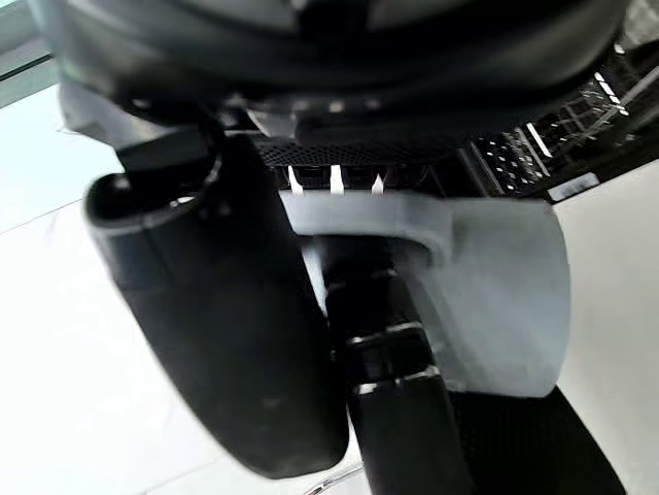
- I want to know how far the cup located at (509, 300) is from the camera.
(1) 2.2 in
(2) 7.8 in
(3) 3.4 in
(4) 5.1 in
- (3) 3.4 in
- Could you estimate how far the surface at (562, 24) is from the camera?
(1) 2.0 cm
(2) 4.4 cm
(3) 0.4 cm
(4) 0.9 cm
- (2) 4.4 cm
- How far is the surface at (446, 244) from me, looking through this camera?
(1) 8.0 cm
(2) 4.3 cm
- (1) 8.0 cm
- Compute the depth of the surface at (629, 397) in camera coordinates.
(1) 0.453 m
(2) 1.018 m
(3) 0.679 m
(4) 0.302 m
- (4) 0.302 m
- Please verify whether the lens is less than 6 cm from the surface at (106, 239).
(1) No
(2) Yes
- (2) Yes
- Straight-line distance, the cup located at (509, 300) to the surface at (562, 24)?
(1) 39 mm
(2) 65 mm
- (2) 65 mm
